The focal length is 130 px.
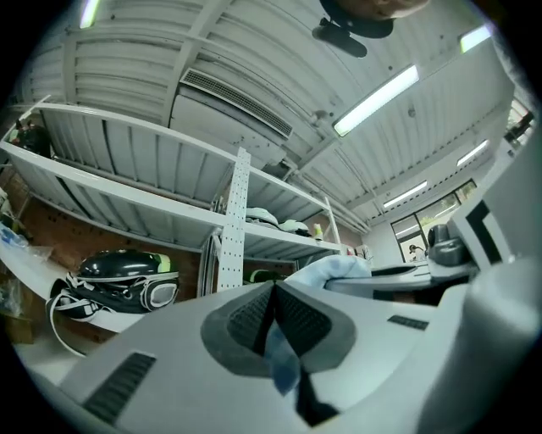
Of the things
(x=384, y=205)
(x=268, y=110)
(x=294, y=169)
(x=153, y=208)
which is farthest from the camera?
(x=384, y=205)

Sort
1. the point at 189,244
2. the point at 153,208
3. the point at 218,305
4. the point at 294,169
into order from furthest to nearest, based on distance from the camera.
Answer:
the point at 294,169 > the point at 189,244 > the point at 153,208 > the point at 218,305

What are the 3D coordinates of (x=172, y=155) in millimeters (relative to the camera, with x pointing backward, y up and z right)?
(-630, 395, -616)

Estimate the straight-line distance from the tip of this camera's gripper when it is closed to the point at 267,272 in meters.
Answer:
0.734

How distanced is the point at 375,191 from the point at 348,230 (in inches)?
54.75

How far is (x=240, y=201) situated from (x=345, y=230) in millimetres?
3415

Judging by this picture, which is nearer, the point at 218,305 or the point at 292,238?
the point at 218,305

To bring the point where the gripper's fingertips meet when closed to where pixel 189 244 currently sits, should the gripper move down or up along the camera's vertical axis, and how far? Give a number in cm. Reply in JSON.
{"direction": "down", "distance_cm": 13.7}

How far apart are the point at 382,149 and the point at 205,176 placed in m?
2.599

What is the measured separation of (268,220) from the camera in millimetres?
733

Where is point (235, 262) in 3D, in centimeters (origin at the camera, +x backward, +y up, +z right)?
(-47.4, -17.1, -13.8)

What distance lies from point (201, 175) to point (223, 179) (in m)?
0.166

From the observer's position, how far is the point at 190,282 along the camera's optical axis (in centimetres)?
79.9

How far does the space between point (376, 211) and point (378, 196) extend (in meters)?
1.449

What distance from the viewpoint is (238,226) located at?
54.7 centimetres

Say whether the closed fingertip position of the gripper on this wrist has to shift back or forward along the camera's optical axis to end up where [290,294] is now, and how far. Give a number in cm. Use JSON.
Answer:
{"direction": "back", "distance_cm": 2.9}

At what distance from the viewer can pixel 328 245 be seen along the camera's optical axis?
0.935 metres

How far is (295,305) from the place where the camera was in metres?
0.075

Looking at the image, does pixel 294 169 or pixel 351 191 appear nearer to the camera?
pixel 294 169

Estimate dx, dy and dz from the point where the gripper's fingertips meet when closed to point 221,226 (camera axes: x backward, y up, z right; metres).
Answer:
(-0.386, 0.021, -0.209)

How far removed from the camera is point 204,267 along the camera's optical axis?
85.7cm

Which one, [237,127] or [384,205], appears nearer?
[237,127]

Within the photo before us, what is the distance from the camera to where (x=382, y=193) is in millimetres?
2279

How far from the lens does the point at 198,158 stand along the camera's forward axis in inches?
26.94

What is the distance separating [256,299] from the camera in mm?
79

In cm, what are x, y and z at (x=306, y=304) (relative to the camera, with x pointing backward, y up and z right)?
(-6.6, -5.1, 2.1)

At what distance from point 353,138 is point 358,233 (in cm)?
356.7
